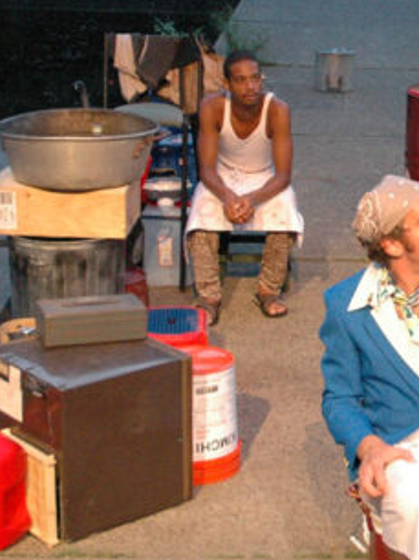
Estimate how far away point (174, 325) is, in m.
5.352
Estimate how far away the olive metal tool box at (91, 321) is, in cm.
474.6
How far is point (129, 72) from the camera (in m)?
7.521
